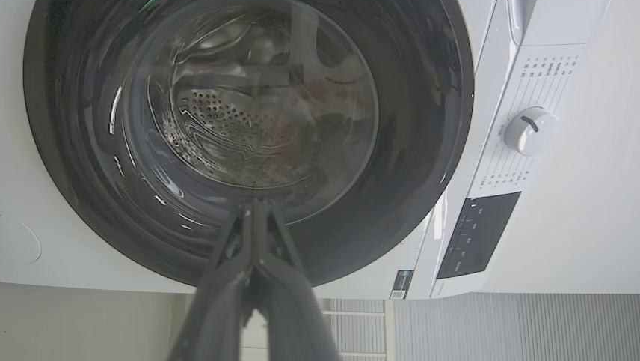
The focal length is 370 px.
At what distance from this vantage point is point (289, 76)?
46.3cm

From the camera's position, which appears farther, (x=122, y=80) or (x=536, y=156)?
(x=536, y=156)

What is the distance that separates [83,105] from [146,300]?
1167 mm

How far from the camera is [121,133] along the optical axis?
1.404 ft

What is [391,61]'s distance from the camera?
39.9 centimetres

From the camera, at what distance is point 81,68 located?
0.360m

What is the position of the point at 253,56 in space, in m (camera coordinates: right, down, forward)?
(-0.083, -0.155, 0.455)

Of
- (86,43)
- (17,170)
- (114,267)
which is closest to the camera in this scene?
(86,43)

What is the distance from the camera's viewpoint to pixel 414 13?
366 millimetres

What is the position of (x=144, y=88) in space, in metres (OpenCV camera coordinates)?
(-0.222, -0.118, 0.439)

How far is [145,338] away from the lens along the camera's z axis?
1.316 metres

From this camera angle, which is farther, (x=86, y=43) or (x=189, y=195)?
(x=189, y=195)

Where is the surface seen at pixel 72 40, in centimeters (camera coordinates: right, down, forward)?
(-25.4, -14.5, 34.2)

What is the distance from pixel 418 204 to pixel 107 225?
1.325ft

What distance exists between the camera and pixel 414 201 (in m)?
0.471

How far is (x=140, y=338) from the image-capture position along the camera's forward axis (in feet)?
4.122

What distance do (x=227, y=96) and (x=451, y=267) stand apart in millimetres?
429

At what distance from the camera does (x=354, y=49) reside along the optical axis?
0.416 m

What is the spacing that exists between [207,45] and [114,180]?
0.680ft

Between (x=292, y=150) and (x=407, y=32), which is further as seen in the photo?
(x=292, y=150)

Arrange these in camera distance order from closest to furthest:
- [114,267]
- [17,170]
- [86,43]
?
1. [86,43]
2. [17,170]
3. [114,267]

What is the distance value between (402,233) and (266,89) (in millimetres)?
256
